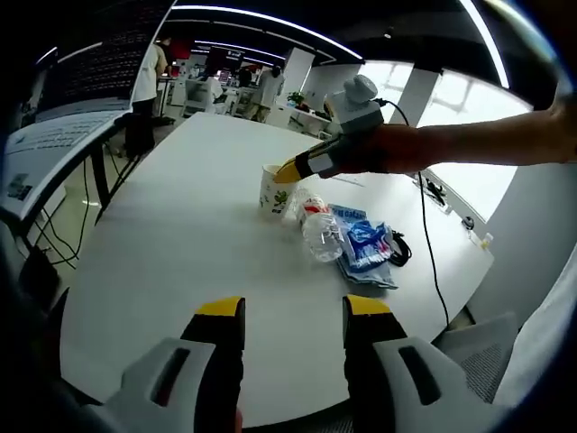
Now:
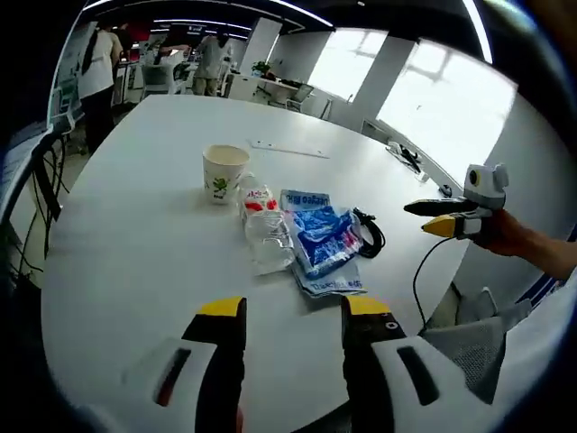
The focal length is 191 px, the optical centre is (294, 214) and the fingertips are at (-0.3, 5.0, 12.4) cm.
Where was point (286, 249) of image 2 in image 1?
[337, 244]
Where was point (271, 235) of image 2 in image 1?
[326, 232]
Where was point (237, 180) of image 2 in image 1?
[293, 195]
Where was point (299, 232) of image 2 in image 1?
[348, 231]
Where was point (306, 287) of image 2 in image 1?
[351, 276]
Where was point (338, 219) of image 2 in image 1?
[374, 230]
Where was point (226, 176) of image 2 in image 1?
[286, 190]
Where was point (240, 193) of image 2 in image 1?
[296, 203]
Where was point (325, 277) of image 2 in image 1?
[364, 272]
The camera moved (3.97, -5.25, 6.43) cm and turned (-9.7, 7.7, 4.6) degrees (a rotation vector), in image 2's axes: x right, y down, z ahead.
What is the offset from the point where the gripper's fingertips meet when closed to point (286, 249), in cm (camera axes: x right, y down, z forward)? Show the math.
Match in image 1: (337, 244)
Lens distortion: small
With the camera's turn undone = (337, 244) rotated by (9.7, -7.7, -4.6) degrees = (311, 209)
Disparity in y = 209 − 249 = -40 px
Pixels from centre = 209 − 214 = -5 px
Depth = (focal length × move down − pixels from centre × move ahead) ÷ disparity = (191 × (-5.25) − (-5) × 6.43) ÷ (-40) = (-1002.75 − (-32.15)) ÷ (-40) = -970.6 ÷ (-40) = 24.3 cm
Right of the camera = (x − centre x) × depth ÷ focal length = (286 − 294) × 24.3 ÷ 191 = -1.0 cm
Down from the camera = (y − centre y) × depth ÷ focal length = (249 − 214) × 24.3 ÷ 191 = 4.5 cm
Offset = (right, down, depth) − fingertips = (-1.0, 4.5, 24.3) − (-0.3, 5.0, 12.4) = (-0.7, -0.5, 11.9) cm
Would closing now pinch that exact spot? no
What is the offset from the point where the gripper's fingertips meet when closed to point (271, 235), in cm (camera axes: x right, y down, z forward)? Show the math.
Match in image 1: (326, 232)
Lens distortion: small
With the camera's turn undone = (326, 232) rotated by (9.7, -7.7, -4.6) degrees = (300, 198)
Disparity in y = 198 − 235 = -37 px
Pixels from centre = 198 − 214 = -16 px
Depth = (focal length × move down − pixels from centre × move ahead) ÷ disparity = (191 × (-5.25) − (-16) × 6.43) ÷ (-37) = (-1002.75 − (-102.88)) ÷ (-37) = -899.87 ÷ (-37) = 24.3 cm
Right of the camera = (x − centre x) × depth ÷ focal length = (271 − 294) × 24.3 ÷ 191 = -2.9 cm
Down from the camera = (y − centre y) × depth ÷ focal length = (235 − 214) × 24.3 ÷ 191 = 2.7 cm
Offset = (right, down, depth) − fingertips = (-2.9, 2.7, 24.3) − (-0.3, 5.0, 12.4) = (-2.6, -2.3, 11.9) cm
Would closing now pinch that exact spot? no
